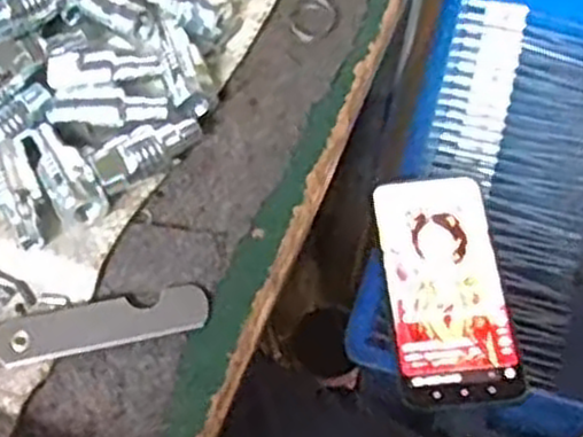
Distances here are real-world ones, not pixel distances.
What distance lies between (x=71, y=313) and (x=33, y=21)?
0.147 m

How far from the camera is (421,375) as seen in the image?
0.530 metres

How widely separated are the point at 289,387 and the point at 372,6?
0.685 feet

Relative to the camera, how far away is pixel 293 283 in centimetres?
81.8

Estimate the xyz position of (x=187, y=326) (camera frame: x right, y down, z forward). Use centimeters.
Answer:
(-4.4, 4.5, 36.6)

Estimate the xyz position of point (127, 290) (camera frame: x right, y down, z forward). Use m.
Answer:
(-0.070, 0.031, 0.373)

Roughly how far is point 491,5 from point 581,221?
212 mm

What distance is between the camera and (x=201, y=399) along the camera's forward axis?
354 mm

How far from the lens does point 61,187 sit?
14.80 inches

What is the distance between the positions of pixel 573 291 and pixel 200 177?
432 millimetres

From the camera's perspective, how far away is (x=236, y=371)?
1.191 feet

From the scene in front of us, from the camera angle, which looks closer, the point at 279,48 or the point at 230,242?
the point at 230,242

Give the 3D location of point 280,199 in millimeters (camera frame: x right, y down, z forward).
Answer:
(-5, -9, 400)

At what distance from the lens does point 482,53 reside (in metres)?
0.815

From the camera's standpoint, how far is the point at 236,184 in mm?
402

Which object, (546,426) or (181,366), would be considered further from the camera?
(546,426)

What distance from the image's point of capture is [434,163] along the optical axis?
0.782 metres

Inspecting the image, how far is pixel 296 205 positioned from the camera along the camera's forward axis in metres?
0.401

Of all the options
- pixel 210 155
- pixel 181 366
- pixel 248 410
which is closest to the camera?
pixel 181 366

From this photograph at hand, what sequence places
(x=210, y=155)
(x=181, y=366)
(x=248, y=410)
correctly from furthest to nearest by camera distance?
(x=248, y=410), (x=210, y=155), (x=181, y=366)

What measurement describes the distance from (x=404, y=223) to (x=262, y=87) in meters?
0.191

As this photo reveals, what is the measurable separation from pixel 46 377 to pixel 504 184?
0.519 meters
